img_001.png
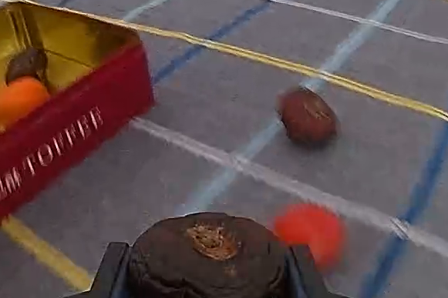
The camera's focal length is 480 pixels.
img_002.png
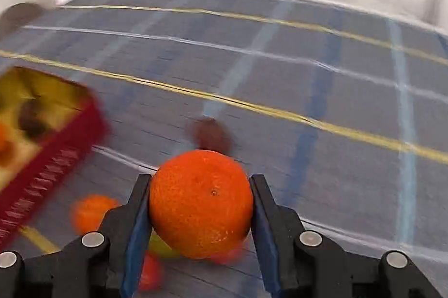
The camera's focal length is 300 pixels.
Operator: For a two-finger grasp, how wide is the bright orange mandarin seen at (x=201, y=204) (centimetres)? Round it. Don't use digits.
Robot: four centimetres
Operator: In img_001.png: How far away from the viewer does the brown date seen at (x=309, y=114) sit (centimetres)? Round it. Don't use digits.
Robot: twenty-seven centimetres
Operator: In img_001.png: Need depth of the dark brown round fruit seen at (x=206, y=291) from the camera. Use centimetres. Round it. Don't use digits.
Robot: ten centimetres
